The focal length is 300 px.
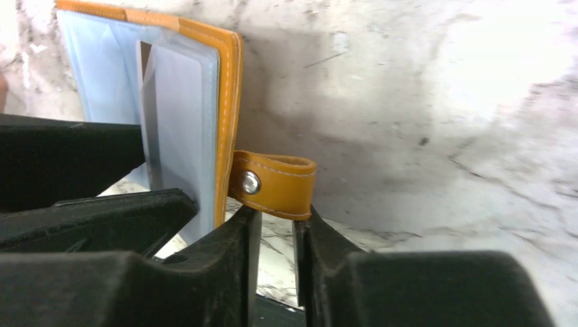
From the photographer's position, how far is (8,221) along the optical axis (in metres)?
0.085

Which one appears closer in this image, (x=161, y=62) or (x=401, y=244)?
(x=161, y=62)

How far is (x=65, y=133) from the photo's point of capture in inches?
5.05

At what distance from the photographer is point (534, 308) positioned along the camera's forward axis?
30 mm

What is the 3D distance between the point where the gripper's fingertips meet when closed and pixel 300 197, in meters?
0.045

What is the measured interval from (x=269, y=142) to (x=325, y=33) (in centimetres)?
5.6

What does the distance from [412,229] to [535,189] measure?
0.047 meters

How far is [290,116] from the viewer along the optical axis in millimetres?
132

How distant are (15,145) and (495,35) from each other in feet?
0.595

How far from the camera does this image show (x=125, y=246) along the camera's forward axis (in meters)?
0.106

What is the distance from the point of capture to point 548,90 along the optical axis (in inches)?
3.42

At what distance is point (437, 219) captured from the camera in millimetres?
122

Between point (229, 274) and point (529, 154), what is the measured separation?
0.339ft

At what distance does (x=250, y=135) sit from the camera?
5.77 inches

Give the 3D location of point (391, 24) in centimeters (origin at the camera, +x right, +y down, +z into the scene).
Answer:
(3.3, -4.7, 9.7)

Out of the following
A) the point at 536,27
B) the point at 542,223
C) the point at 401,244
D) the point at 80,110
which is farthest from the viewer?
the point at 80,110

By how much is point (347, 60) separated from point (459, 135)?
0.048 meters

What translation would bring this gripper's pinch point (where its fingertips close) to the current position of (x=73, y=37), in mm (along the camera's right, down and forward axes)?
(-109, -87, 7)

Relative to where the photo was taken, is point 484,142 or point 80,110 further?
point 80,110

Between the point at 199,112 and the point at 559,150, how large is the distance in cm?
11.7

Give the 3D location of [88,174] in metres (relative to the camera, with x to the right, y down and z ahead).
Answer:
(-0.099, 0.004, 0.143)

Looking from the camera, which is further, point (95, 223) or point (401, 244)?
point (401, 244)

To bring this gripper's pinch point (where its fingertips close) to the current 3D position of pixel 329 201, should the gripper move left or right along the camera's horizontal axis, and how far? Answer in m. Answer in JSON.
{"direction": "right", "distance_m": 0.025}

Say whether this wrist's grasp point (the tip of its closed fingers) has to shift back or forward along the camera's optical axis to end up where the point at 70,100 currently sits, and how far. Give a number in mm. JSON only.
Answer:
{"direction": "forward", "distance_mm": 58}

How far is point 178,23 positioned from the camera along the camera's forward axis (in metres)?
0.106

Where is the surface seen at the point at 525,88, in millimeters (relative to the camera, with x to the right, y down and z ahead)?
(72, -23, 89)

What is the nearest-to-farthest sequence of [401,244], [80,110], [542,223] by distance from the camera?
[542,223], [401,244], [80,110]
